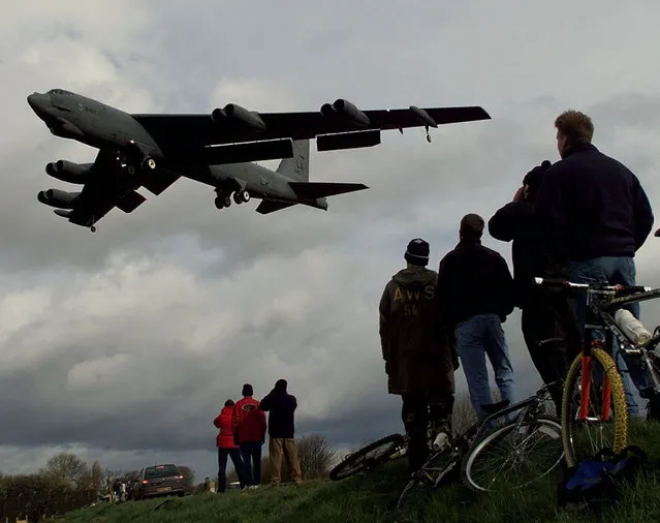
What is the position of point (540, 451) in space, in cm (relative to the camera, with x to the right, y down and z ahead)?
(138, 124, 489)

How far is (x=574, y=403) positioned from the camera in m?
4.20

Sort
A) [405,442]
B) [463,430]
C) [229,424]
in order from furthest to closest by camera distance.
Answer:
[229,424] → [405,442] → [463,430]

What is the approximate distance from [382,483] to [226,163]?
17824 millimetres

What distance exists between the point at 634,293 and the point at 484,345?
8.86ft

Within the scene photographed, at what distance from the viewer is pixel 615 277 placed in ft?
16.6

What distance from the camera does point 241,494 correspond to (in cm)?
1142

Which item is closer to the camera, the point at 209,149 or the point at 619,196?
the point at 619,196

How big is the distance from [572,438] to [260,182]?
75.1 ft

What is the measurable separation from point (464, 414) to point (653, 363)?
76.1ft

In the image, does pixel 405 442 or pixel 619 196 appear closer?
pixel 619 196

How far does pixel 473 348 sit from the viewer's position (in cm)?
625

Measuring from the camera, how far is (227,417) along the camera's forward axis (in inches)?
605

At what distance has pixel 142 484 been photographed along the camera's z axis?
2469 centimetres

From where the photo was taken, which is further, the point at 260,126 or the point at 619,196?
the point at 260,126

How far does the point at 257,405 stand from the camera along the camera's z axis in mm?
13766

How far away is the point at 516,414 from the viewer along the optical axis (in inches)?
201

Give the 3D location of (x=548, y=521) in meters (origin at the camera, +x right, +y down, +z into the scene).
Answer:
(1.18, 1.40, 4.02)

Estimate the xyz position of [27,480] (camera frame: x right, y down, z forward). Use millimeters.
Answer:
(-31681, 22869, 77938)

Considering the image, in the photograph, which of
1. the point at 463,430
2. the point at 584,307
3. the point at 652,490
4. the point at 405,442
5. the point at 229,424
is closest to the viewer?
the point at 652,490

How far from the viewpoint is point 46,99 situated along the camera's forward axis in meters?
19.7

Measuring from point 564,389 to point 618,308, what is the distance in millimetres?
669

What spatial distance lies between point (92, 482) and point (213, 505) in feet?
235
